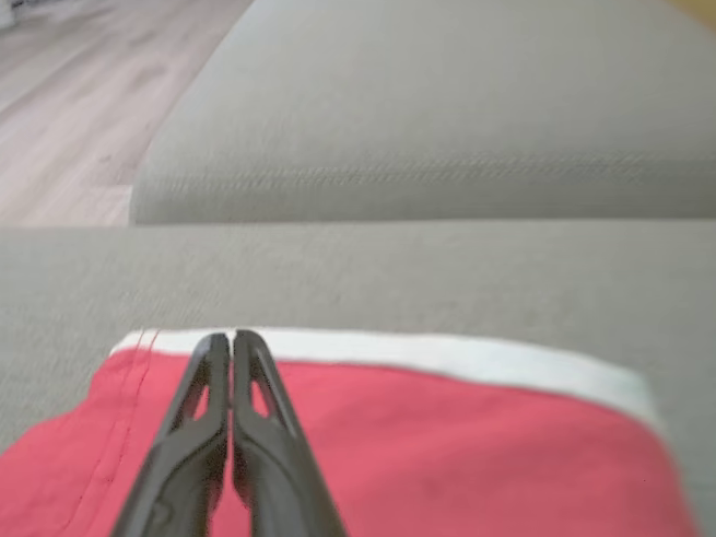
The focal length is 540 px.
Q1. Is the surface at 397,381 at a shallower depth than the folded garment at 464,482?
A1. no

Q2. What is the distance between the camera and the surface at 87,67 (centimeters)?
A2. 193.4 cm

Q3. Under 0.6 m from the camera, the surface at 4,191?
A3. no

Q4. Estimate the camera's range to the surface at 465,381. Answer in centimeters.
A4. 14.1 cm

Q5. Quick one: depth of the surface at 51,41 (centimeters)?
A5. 235.7 cm

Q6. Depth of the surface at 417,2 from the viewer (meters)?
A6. 0.668 m

